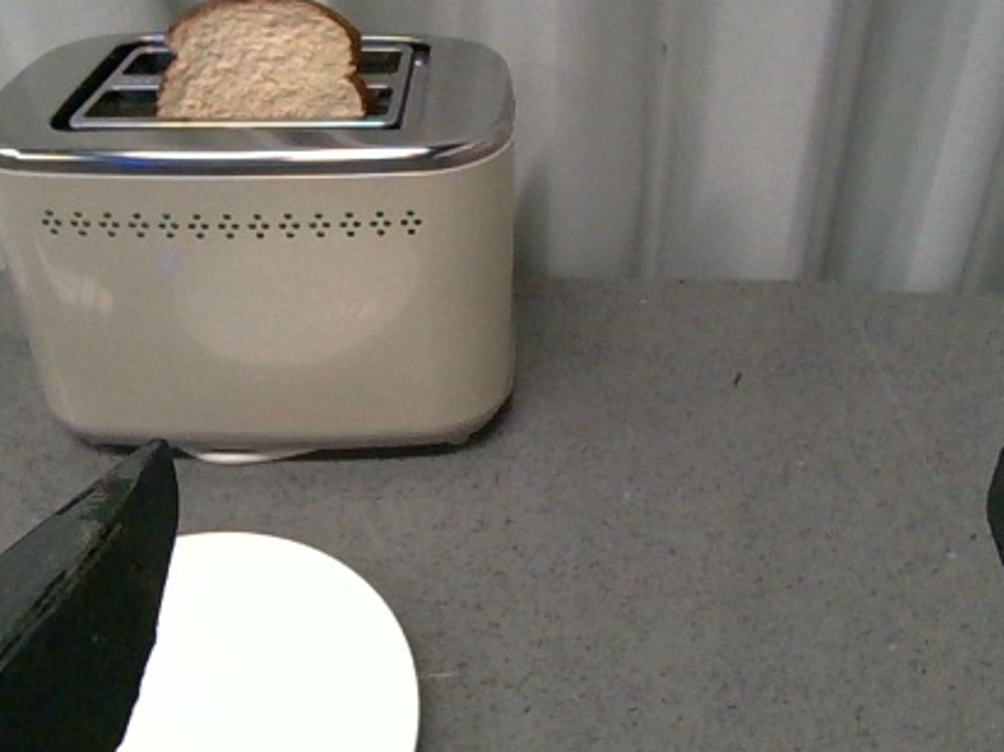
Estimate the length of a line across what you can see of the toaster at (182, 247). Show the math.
Real size ≈ 23.5 cm
Edge pixels: (1, 247), (511, 247)
Apparent size = 511 - 1 = 510 px
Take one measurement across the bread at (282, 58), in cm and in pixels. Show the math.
Real size ≈ 8.6 cm
Edge pixels: (174, 58), (357, 58)
Apparent size = 357 - 174 = 183 px
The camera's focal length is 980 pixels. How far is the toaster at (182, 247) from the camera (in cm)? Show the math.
Distance = focal length × real size / apparent size = 980 × 23.5 / 510 = 45.2 cm
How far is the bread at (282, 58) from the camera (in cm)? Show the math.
Distance = focal length × real size / apparent size = 980 × 8.6 / 183 = 46.1 cm
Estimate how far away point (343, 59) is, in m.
0.446
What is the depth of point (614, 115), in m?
0.637
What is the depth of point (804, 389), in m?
0.556
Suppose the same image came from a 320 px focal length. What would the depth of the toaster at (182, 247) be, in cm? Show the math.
Distance = focal length × real size / apparent size = 320 × 23.5 / 510 = 14.7 cm
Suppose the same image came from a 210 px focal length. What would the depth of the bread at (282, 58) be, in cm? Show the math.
Distance = focal length × real size / apparent size = 210 × 8.6 / 183 = 9.9 cm
